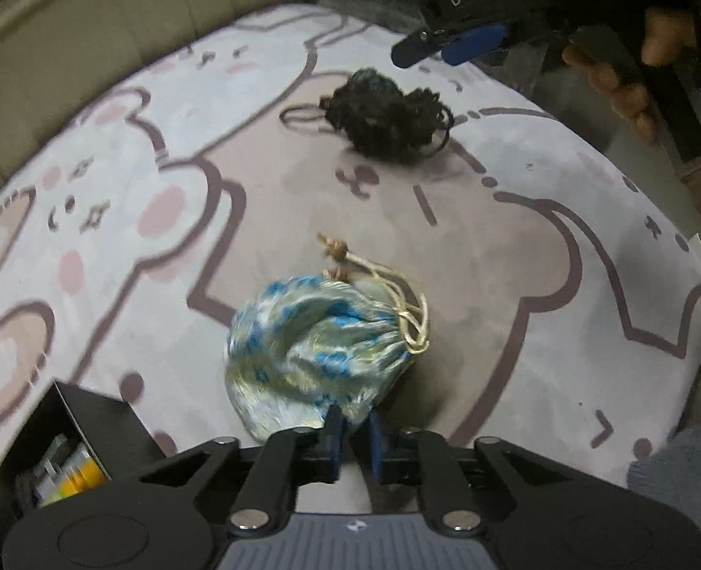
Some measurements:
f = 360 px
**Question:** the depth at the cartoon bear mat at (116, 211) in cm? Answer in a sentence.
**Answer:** The depth of the cartoon bear mat at (116, 211) is 25.7 cm.

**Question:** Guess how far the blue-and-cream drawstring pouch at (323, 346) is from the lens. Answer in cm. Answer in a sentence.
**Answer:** The distance between the lens and the blue-and-cream drawstring pouch at (323, 346) is 14.8 cm.

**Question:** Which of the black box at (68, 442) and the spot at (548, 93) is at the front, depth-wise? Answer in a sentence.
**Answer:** Out of the black box at (68, 442) and the spot at (548, 93), closest to the camera is the black box at (68, 442).

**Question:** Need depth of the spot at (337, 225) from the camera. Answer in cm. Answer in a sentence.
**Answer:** The spot at (337, 225) appears at a camera distance of 24.2 cm.

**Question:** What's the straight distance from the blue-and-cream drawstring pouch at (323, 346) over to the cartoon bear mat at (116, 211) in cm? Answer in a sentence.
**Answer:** The distance of the blue-and-cream drawstring pouch at (323, 346) from the cartoon bear mat at (116, 211) is about 23.7 cm.

